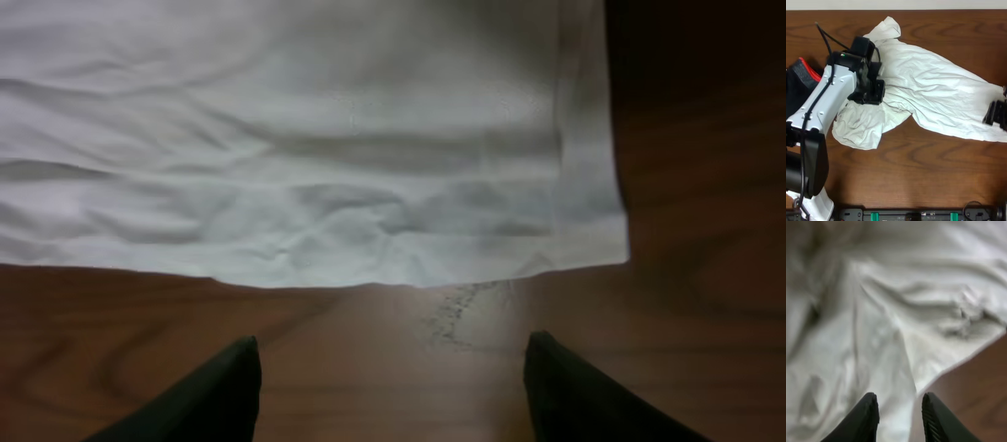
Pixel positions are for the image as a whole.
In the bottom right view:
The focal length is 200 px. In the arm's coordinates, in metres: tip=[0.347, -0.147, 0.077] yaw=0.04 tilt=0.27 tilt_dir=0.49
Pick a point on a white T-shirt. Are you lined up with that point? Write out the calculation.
White T-shirt: at (887, 313)
Going straight down, the gripper lands at: (876, 341)
Error right in the picture: about 0.010 m
Error up in the picture: about 0.024 m
Picture right, in the arm's axes = (cos(yaw), sin(yaw)) = (cos(0.04), sin(0.04)) = (0.999, 0.040)
Picture up, in the arm's axes = (-sin(yaw), cos(yaw)) = (-0.040, 0.999)
Move = error right * picture right + error up * picture up = 0.010 * (0.999, 0.040) + 0.024 * (-0.040, 0.999) = (0.009, 0.024) m
Goal = tip + move = (0.347, -0.147) + (0.009, 0.024) = (0.356, -0.123) m
Distance to move = sqrt(0.009^2 + 0.024^2) = 0.026 m
Lined up (within 0.02 m)? 0.026 >= 0.02, so no
